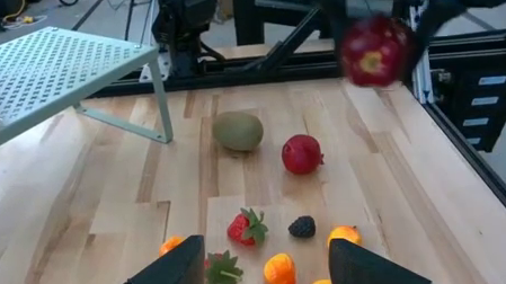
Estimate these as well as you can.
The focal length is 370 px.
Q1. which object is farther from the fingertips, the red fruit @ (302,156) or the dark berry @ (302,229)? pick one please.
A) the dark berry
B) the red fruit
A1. B)

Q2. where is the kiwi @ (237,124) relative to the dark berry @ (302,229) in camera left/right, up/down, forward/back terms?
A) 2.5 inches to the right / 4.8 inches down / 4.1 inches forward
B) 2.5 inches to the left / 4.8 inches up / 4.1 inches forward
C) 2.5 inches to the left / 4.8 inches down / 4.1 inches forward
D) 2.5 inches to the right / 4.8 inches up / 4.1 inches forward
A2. B)

